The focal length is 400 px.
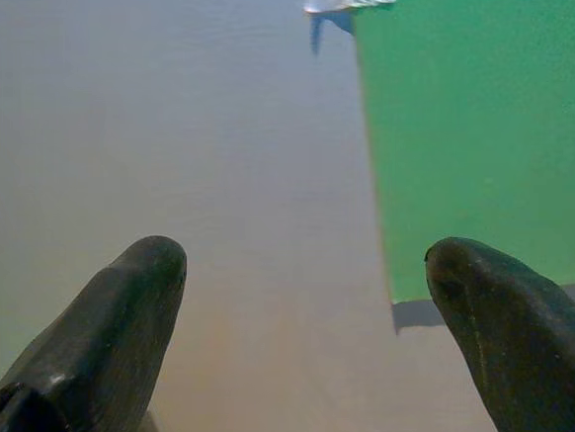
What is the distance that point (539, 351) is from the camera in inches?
2.47

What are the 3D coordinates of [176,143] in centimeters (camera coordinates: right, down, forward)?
(-10.5, -6.8, 38.2)

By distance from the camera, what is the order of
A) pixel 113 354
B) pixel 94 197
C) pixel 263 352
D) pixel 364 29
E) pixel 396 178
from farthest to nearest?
pixel 263 352, pixel 94 197, pixel 396 178, pixel 364 29, pixel 113 354

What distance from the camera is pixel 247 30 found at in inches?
12.59

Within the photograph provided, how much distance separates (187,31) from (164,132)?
9.4cm

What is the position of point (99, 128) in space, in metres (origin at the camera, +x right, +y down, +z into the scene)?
(-0.181, -0.085, 0.385)

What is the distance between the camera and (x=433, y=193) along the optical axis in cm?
36.0

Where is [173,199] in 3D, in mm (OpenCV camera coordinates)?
(-117, -17, 413)

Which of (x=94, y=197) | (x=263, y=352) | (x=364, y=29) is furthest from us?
(x=263, y=352)

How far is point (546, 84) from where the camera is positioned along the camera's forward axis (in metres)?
0.305

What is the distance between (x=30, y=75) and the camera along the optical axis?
0.367 metres

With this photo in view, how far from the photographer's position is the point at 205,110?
36.0cm

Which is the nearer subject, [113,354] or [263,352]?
[113,354]

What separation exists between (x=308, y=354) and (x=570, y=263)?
0.295m

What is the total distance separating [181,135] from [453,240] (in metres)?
0.327

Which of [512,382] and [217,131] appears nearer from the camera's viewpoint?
[512,382]

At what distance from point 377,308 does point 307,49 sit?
27.7cm

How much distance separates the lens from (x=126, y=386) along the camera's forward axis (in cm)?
6.9

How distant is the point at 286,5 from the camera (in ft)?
1.003

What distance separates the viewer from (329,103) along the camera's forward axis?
33.8cm

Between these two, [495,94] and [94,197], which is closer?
[495,94]

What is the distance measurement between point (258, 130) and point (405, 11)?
0.149m

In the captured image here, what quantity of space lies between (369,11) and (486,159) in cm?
15.3
